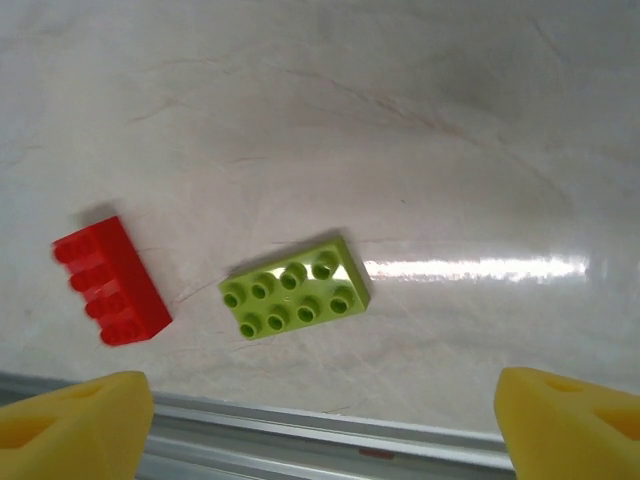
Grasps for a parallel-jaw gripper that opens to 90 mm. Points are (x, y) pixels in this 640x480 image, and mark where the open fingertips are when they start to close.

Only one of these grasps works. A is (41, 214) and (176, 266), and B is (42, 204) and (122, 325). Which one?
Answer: A

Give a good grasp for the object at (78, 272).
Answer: [[72, 219], [153, 341]]

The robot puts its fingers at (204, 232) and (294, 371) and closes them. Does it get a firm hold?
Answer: Yes

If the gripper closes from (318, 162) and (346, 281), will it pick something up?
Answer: No

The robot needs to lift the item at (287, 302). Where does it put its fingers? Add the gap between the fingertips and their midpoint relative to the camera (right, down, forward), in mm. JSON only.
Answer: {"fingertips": [[264, 236], [317, 341]], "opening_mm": 55, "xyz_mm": [-10, 22, 176]}

